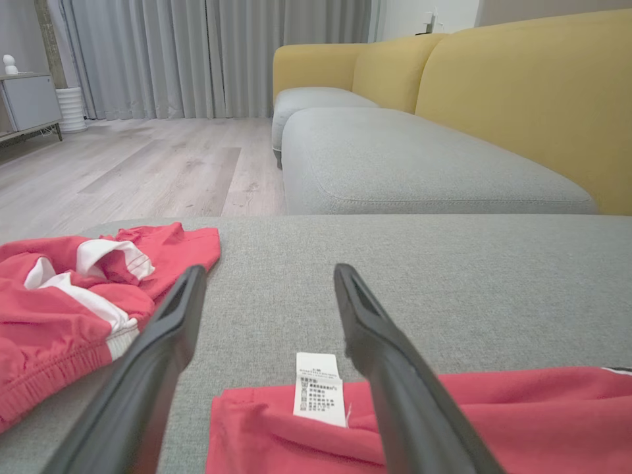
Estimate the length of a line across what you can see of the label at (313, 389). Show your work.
Actual size ≈ 2.6 cm
Endpoints: (295, 388), (343, 391)
Size in the image = √((343 − 295)² + (391 − 388)²) = 48 px
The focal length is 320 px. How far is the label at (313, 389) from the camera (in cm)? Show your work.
Distance = focal length × actual size / size in the image = 320 × 2.6 / 48 = 17.3 cm
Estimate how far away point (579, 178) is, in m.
0.67
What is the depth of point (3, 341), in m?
0.17
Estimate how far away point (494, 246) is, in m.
0.32
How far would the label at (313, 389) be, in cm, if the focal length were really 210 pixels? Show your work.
Distance = focal length × actual size / size in the image = 210 × 2.6 / 48 = 11.4 cm
